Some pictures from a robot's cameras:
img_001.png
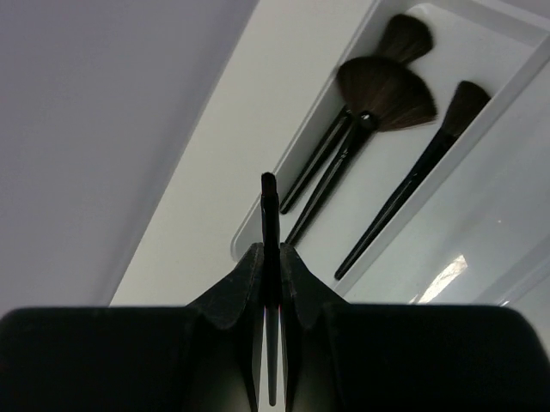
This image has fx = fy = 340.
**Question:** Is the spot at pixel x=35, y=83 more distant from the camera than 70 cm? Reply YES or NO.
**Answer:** NO

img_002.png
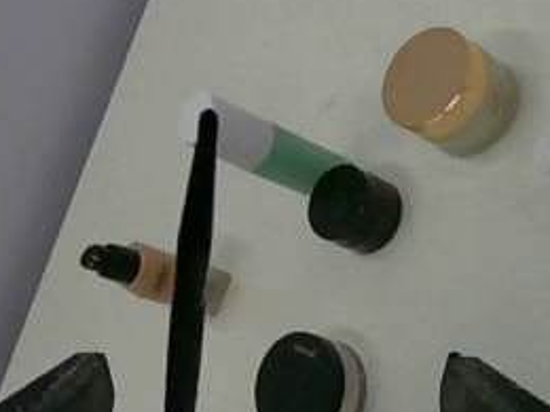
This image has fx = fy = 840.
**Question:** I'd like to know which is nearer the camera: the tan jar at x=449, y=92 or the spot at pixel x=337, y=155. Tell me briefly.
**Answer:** The tan jar at x=449, y=92.

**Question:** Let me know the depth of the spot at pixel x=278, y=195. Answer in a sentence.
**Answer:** It's roughly 55.5 cm from the lens.

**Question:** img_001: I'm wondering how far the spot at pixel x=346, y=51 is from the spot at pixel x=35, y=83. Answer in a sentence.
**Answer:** They're about 29.4 cm apart.

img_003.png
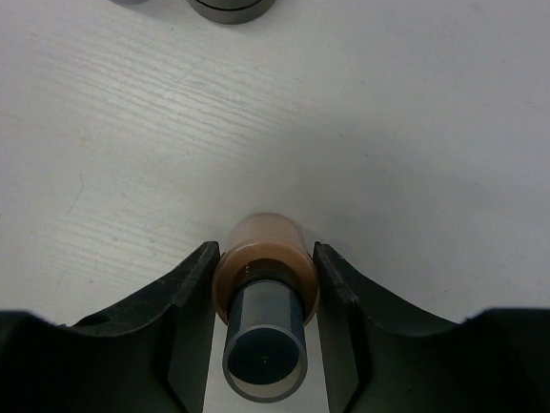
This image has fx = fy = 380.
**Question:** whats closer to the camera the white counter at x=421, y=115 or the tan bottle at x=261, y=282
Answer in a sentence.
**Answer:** The tan bottle is in front.

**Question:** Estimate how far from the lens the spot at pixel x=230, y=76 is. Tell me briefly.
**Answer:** Looks like 16.4 cm.

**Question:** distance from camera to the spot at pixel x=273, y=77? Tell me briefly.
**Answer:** Around 16.5 cm.

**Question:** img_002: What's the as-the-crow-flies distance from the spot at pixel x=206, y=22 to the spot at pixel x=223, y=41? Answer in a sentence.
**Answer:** The distance is about 3.7 cm.

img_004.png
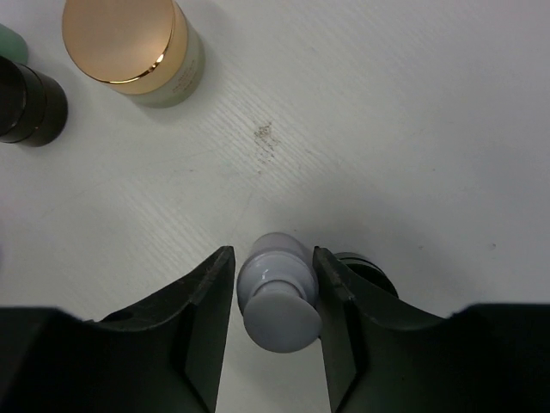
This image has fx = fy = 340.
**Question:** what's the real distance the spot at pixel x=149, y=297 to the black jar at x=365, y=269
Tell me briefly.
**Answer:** Looks like 10.8 cm.

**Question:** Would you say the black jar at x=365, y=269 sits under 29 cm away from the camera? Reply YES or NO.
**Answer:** YES

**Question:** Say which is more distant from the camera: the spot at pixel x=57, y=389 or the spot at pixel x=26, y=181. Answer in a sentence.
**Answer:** I think the spot at pixel x=26, y=181.

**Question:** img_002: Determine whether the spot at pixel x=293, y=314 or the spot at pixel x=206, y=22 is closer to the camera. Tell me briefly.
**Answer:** Should be the spot at pixel x=293, y=314.

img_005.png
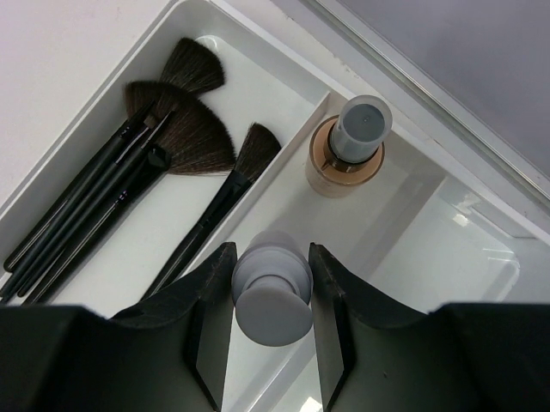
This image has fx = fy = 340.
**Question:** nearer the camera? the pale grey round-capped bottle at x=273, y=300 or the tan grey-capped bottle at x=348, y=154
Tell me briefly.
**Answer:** the pale grey round-capped bottle

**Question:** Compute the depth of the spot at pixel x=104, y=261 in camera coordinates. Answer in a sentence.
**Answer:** It's roughly 21.5 cm from the lens.

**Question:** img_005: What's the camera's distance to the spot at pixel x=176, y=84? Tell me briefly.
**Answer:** 21.0 cm.

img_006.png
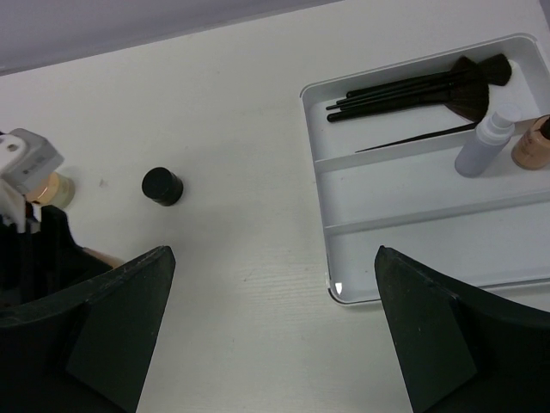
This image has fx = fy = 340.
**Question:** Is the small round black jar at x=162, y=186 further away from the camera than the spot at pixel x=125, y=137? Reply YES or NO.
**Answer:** NO

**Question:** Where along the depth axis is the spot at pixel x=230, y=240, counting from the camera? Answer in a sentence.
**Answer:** The camera is 42.2 cm from the spot at pixel x=230, y=240.

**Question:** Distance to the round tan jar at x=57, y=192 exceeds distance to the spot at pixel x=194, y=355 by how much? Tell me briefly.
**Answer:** About 9.5 cm.

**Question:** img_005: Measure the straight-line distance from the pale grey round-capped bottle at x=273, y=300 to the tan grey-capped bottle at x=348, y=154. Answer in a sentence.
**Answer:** That's roughly 6.9 cm.

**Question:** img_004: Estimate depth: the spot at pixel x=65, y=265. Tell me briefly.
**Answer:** Roughly 20.8 cm from the viewpoint.

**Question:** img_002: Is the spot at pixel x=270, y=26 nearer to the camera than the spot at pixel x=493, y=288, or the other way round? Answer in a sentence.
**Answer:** The spot at pixel x=493, y=288 sits closer.

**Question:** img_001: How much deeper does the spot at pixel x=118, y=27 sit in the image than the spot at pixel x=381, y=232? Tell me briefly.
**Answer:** Approximately 6.8 cm.

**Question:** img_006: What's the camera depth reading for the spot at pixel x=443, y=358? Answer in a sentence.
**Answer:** I'd say 8.7 cm.

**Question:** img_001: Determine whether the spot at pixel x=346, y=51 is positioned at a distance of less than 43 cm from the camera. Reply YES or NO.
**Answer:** YES

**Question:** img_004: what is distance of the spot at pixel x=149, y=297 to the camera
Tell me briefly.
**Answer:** Approximately 8.9 cm.

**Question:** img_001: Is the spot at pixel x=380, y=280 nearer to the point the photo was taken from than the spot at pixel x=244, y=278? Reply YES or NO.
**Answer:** NO

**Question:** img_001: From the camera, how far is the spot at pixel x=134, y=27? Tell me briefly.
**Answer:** Roughly 33.9 cm.

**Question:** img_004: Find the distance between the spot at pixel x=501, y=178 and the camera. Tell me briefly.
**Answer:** Approximately 18.4 cm.

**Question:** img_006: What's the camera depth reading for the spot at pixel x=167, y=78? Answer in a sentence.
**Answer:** It's roughly 53.9 cm from the lens.

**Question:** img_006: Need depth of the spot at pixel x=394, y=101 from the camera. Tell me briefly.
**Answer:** Roughly 41.1 cm from the viewpoint.

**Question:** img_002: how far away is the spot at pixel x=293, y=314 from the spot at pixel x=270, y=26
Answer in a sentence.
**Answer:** I'd say 22.3 cm.

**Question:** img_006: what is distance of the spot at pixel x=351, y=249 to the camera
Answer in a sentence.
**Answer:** I'd say 37.9 cm.

